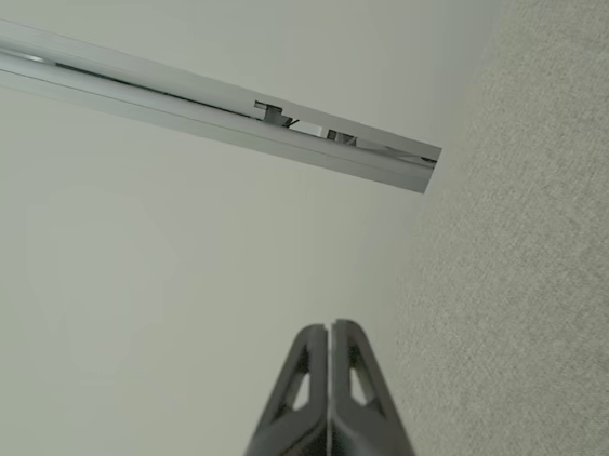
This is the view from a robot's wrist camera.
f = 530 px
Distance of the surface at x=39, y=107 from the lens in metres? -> The camera is 0.684 meters from the surface at x=39, y=107.
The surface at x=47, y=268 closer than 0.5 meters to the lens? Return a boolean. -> False
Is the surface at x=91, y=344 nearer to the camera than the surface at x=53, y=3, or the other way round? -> The surface at x=53, y=3.
